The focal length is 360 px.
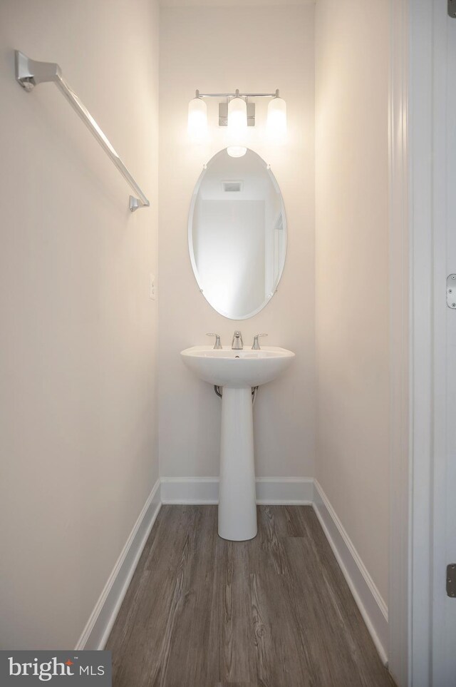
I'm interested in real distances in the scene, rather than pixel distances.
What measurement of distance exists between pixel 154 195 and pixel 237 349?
2.89 feet

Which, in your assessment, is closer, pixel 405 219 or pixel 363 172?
pixel 405 219

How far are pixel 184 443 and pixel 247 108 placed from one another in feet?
5.82

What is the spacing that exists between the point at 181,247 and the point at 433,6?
1319mm

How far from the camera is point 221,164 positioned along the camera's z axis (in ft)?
6.27

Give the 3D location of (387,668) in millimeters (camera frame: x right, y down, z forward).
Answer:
(426, 865, 964)

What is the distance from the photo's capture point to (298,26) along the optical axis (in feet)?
6.17

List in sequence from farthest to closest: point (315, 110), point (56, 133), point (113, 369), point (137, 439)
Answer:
point (315, 110)
point (137, 439)
point (113, 369)
point (56, 133)

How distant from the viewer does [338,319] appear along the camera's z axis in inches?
59.6

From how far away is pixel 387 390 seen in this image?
1004mm

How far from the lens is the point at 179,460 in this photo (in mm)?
1924

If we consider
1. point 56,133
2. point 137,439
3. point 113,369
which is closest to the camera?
point 56,133

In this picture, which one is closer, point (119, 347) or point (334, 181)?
point (119, 347)

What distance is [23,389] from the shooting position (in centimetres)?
68

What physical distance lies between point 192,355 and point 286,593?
94 centimetres

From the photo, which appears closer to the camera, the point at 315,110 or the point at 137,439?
the point at 137,439

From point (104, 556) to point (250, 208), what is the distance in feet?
5.45

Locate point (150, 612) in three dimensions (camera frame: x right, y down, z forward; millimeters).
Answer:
(-247, 858, 1156)

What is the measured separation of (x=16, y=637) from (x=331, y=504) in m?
1.27

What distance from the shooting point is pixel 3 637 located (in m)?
0.61

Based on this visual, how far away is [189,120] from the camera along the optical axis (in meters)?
1.81

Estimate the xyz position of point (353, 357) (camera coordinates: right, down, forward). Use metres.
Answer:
(0.46, 0.05, 1.32)

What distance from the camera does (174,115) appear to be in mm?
1890
